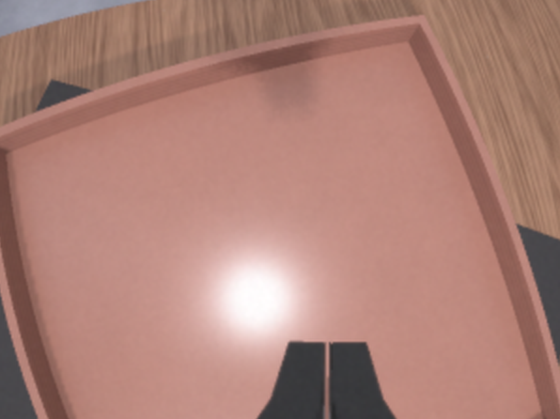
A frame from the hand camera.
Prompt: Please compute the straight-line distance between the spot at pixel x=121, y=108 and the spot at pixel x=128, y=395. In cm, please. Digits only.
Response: 15.1

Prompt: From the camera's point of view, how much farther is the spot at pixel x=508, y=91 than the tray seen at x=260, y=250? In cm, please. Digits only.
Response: 3.6

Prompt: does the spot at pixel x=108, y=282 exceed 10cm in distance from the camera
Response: yes

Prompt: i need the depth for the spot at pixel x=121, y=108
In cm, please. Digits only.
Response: 21.7

